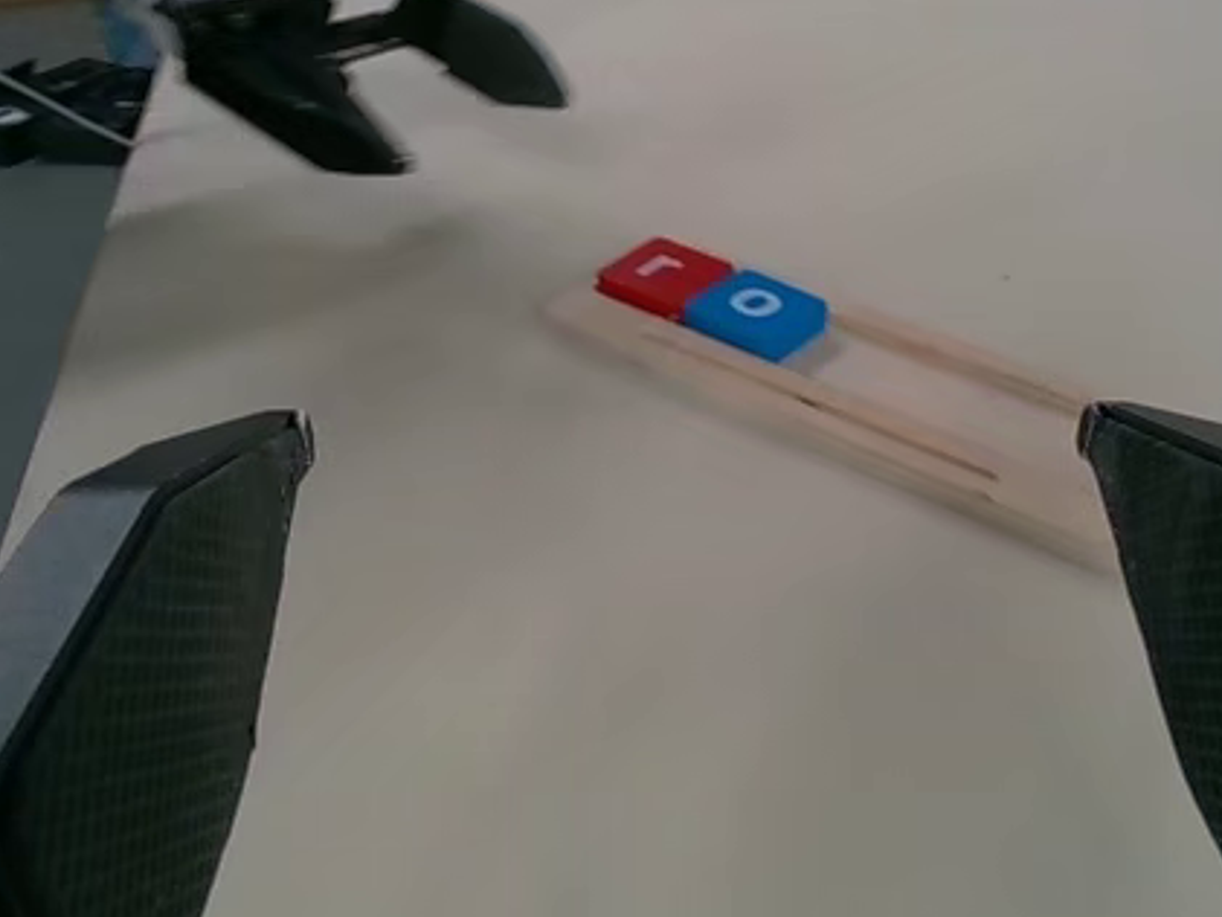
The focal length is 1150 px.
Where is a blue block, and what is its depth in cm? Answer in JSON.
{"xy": [750, 309], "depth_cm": 34.5}
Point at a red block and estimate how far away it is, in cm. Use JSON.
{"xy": [657, 274], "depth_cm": 36.0}
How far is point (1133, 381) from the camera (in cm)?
32.4
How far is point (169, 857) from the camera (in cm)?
7.1
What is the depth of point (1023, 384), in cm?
31.7
